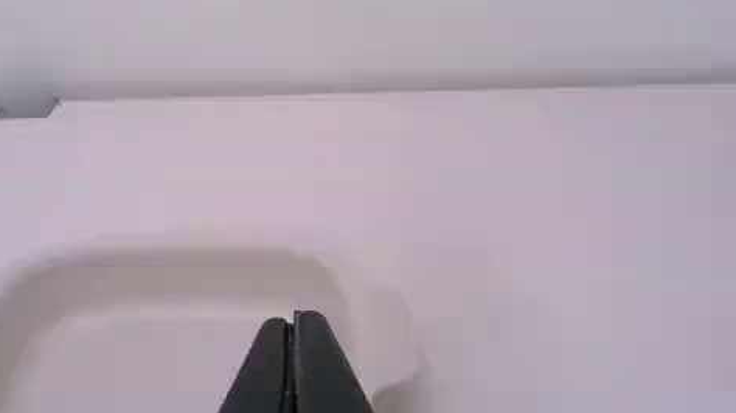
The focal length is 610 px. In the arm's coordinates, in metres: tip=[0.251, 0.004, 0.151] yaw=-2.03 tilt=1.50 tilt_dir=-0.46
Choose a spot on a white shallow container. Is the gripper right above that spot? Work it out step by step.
White shallow container: at (83, 374)
Spot straight below the gripper: below the image
Offset right in the image ≈ -0.113 m
Offset up in the image ≈ 0.143 m
Image right, in the arm's axes = (cos(yaw), sin(yaw)) = (cos(-2.03), sin(-2.03)) = (-0.443, -0.896)
Image up, in the arm's axes = (-sin(yaw), cos(yaw)) = (0.896, -0.443)
Move = offset right × image right + offset up × image up = -0.113 × (-0.443, -0.896) + 0.143 × (0.896, -0.443) = (0.178, 0.038) m
Goal = tip + move = (0.251, 0.004) + (0.178, 0.038) = (0.429, 0.042) m
Distance to move = √(0.178² + 0.038²) = 0.182 m
Lined up (within 0.02 m)? 0.182 ≥ 0.02, so no
